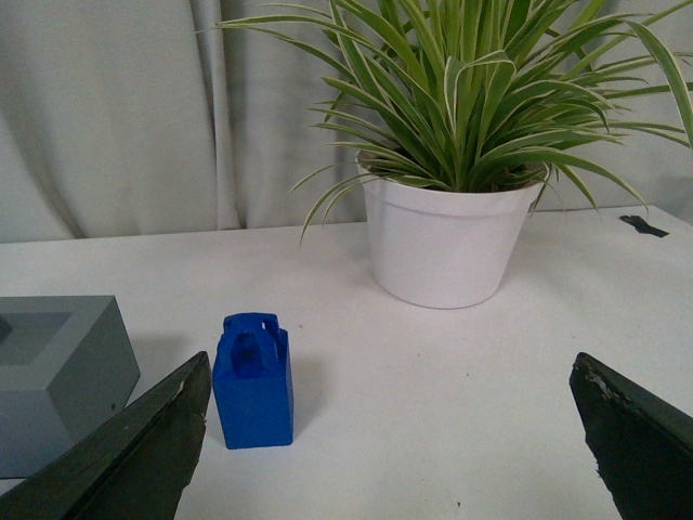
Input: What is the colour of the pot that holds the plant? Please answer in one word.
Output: White
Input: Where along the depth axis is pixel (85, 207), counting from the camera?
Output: About 0.56 m.
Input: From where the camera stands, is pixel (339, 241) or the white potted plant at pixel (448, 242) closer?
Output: The white potted plant at pixel (448, 242) is closer.
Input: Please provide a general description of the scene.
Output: A leafy potted plant stands on a pale tabletop in front of a light-coloured curtain. A small blue object with an opening near its top and a grey box-like object with a recess rest on the table towards the left. Dark gripper fingers are visible at the lower left and lower right edges of the view.
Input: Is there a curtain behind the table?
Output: Yes, a curtain hangs behind the table.
